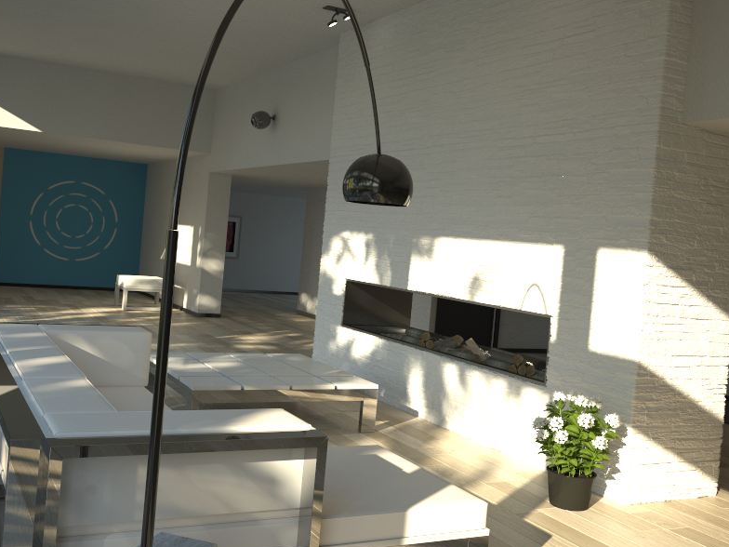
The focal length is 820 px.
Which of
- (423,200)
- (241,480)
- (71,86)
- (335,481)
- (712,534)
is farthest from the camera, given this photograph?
(71,86)

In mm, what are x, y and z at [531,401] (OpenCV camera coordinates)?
(975, 746, 4868)

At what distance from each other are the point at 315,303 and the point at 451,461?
25.1 ft

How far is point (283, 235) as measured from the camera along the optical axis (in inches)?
648

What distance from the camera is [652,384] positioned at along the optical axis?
168 inches

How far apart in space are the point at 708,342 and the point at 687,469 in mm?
677

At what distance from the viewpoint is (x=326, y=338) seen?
7.24 meters

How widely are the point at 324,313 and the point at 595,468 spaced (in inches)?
133

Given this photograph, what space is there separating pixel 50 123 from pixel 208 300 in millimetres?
3025

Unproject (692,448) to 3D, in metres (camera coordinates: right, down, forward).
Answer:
(1.74, 0.93, 4.45)

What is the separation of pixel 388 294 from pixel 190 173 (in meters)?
5.51

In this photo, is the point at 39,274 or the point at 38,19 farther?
the point at 39,274

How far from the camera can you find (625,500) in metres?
4.23

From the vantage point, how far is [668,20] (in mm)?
4129

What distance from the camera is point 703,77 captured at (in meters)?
4.12

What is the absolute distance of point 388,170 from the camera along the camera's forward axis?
3163 millimetres

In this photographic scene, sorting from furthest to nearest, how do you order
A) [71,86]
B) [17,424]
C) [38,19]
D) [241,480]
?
[71,86]
[38,19]
[241,480]
[17,424]

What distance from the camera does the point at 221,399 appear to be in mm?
4800

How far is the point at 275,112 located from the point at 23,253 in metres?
6.26

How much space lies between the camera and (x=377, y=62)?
265 inches

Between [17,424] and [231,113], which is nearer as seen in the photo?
[17,424]

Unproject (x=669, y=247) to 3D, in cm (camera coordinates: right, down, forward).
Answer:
(155, -13, 425)
